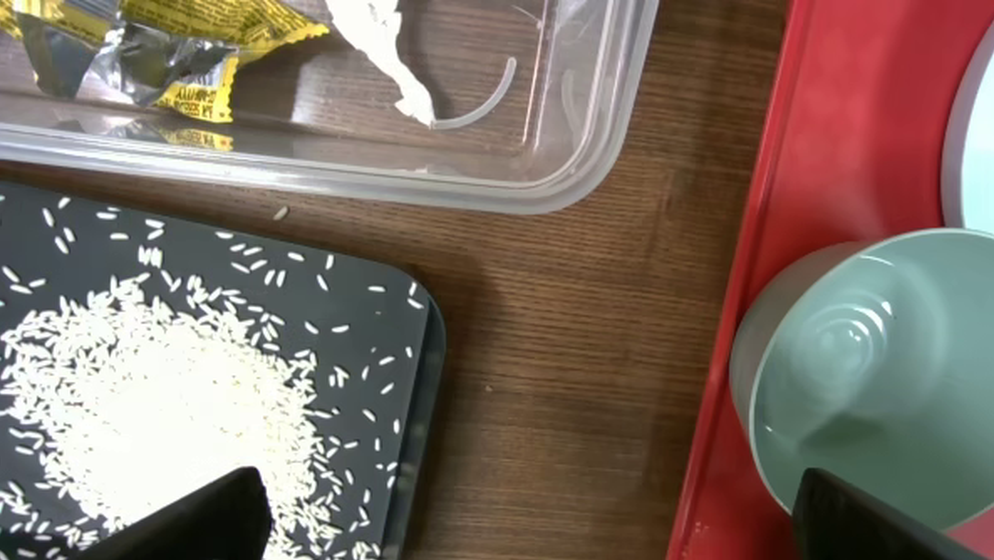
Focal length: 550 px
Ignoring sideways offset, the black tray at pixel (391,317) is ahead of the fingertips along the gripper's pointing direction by 12 centimeters.
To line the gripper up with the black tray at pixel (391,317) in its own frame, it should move 6 centimeters left and 3 centimeters down.
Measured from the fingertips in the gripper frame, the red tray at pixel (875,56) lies 13 centimeters right, 7 centimeters up and 16 centimeters forward.
